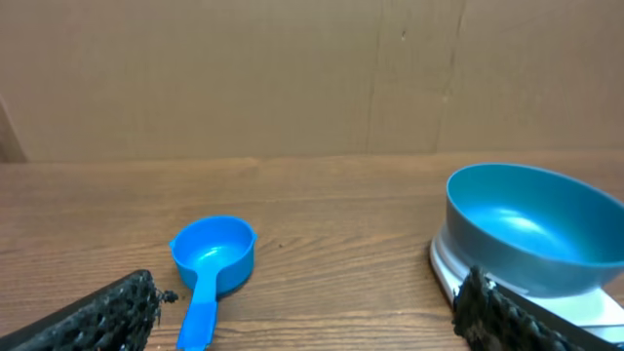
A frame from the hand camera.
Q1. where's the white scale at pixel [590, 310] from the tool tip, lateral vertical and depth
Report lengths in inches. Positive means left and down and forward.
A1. -10.4, 6.8, 5.6

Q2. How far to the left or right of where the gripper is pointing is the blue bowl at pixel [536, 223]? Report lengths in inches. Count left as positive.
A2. -10.4

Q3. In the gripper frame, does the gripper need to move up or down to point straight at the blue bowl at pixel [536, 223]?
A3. down

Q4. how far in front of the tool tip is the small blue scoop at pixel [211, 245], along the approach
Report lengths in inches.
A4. 9.3

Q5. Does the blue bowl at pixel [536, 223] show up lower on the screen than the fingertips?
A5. no

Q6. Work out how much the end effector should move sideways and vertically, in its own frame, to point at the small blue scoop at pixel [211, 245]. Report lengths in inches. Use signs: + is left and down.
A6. 4.9, 6.7

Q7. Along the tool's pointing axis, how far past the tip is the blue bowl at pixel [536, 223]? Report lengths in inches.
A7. 9.4

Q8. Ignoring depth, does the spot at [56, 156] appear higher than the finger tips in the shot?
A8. yes

